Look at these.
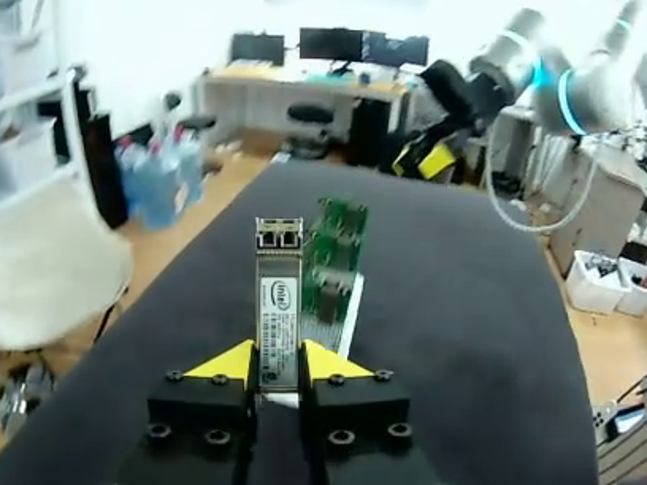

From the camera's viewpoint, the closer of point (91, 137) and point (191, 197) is point (91, 137).
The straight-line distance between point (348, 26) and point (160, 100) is 182 centimeters.
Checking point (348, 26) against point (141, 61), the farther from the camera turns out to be point (348, 26).
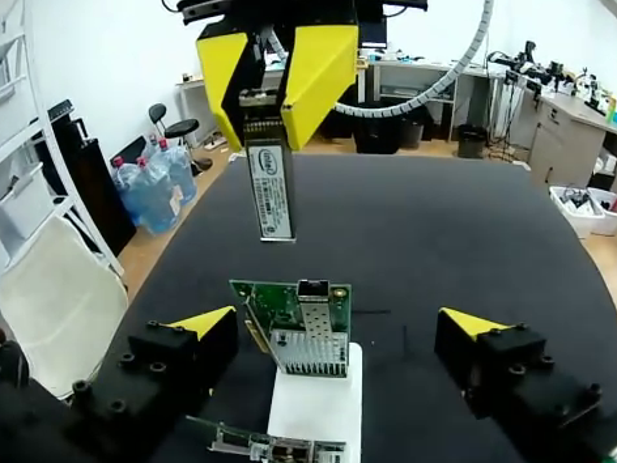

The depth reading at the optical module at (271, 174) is 11 centimeters.
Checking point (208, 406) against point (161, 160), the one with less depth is point (208, 406).
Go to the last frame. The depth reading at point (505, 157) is 191 centimeters.
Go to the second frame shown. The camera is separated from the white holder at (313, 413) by 20 centimeters.
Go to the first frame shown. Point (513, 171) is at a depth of 264 centimeters.
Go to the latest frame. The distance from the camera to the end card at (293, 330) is 17 centimeters.
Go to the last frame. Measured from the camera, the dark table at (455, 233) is 36 centimeters away.
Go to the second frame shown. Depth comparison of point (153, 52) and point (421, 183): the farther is point (153, 52).
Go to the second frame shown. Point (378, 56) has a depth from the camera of 198 centimeters.
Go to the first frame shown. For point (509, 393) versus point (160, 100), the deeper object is point (160, 100).
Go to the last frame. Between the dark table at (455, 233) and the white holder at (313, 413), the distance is 30 centimeters.
